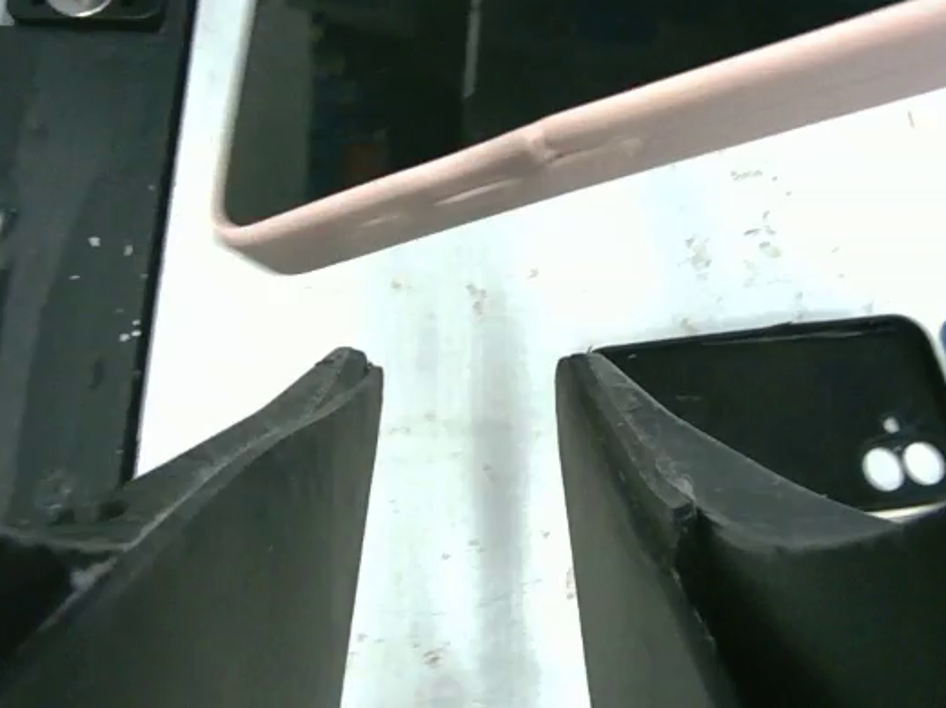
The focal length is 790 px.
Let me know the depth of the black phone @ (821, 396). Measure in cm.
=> 31.5 cm
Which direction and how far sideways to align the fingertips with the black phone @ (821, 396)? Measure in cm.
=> right by 14.0 cm
